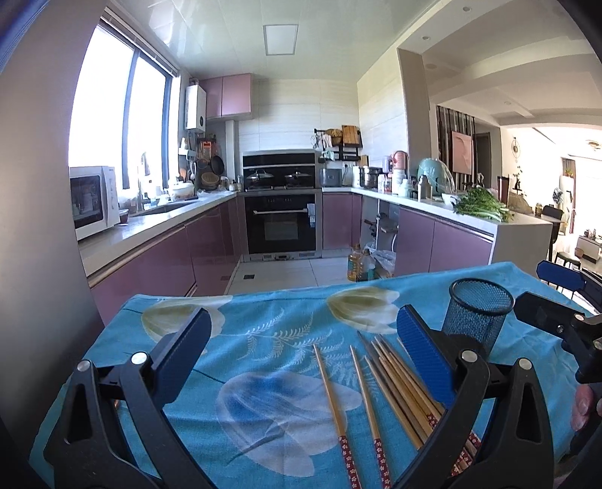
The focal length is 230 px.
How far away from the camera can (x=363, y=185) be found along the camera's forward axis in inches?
87.93

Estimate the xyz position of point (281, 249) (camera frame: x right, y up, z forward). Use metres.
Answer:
(-0.240, -0.066, 2.555)

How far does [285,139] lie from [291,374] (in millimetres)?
2924

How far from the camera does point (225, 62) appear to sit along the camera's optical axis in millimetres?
1837

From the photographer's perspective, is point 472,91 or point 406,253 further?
point 472,91

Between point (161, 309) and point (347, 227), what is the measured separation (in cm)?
237.5

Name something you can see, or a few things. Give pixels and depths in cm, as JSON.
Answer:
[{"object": "blue floral tablecloth", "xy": [263, 327], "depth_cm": 29.4}]

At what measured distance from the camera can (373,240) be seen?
1996mm

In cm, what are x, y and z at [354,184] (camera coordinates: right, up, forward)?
(60.3, 70.1, 262.9)

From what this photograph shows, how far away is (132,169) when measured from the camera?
1404 millimetres

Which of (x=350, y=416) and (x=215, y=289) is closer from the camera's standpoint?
(x=350, y=416)

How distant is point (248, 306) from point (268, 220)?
2165 millimetres

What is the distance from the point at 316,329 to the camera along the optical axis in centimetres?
29.7

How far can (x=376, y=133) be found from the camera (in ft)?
7.572

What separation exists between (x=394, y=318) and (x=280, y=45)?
2451 millimetres

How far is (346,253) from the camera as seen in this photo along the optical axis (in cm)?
262.8

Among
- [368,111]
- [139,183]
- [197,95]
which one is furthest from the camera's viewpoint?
[368,111]

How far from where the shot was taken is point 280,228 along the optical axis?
98.00 inches
